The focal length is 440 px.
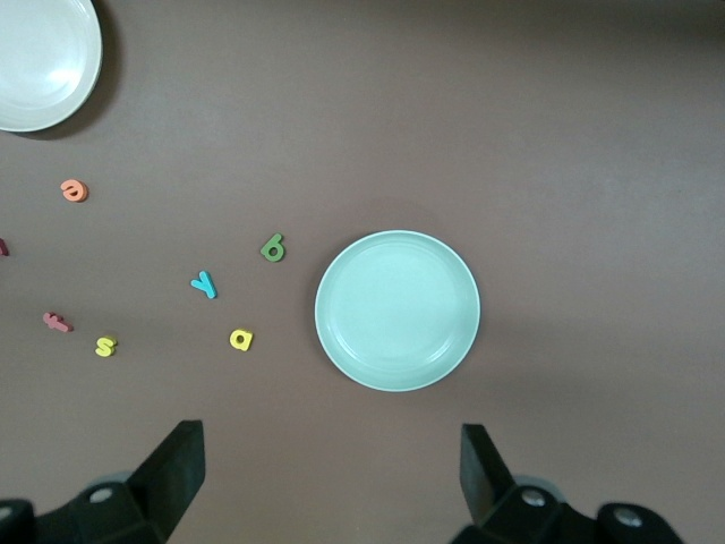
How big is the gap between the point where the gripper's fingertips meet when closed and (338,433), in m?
0.44

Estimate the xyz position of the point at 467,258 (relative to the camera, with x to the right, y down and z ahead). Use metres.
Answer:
(0.126, -0.018, 0.545)

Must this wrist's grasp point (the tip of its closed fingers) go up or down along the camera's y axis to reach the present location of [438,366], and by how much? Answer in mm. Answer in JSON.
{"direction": "down", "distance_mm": 57}

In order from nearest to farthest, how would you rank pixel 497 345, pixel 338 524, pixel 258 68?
pixel 258 68 < pixel 497 345 < pixel 338 524

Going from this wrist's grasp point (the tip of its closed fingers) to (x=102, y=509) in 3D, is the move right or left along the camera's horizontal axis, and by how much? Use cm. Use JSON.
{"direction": "left", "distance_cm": 5.0}

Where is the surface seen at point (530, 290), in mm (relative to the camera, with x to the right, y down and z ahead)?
(208, 21, 551)

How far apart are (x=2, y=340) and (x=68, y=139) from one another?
0.887 ft

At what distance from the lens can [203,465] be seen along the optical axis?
0.16 m

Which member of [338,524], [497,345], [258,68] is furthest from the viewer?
[338,524]

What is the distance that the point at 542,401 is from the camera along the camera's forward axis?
57.3 centimetres

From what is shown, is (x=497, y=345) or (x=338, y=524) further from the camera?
(x=338, y=524)

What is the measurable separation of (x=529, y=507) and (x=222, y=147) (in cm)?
51.1

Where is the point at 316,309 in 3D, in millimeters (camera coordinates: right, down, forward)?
(-58, 43, 522)

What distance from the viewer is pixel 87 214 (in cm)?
53.0

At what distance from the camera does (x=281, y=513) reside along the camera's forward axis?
0.59m

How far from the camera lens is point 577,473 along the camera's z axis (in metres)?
0.59

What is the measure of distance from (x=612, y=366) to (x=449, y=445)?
237 millimetres

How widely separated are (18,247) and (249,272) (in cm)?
28.6

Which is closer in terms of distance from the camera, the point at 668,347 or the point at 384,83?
the point at 384,83

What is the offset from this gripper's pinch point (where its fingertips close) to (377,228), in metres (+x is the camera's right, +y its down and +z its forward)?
(0.026, -0.115, 0.374)

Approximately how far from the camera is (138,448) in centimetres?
57.8

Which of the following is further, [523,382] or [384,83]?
[523,382]

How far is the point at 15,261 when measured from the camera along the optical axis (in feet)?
1.77

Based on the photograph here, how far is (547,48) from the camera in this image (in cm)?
50.8

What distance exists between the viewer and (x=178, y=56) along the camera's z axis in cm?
50.5

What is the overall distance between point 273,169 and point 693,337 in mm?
576

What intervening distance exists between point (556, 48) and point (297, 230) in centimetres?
37.4
